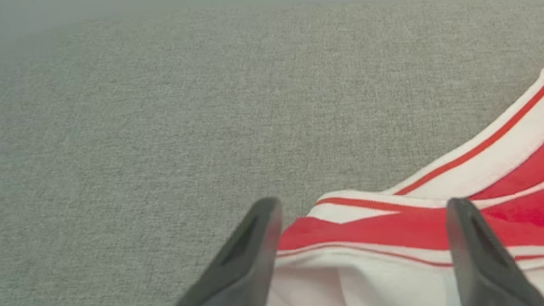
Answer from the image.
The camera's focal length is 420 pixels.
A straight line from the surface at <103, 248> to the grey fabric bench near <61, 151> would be 0.081 metres long.
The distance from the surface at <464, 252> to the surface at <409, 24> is 0.225 metres.
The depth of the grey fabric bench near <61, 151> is 0.258 metres.
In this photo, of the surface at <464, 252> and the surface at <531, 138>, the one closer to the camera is the surface at <464, 252>.
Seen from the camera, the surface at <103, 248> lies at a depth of 0.204 metres.
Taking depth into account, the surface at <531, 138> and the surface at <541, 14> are 0.126 metres apart.
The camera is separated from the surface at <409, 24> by 0.273 metres.
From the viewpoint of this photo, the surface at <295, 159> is 0.211 metres away.
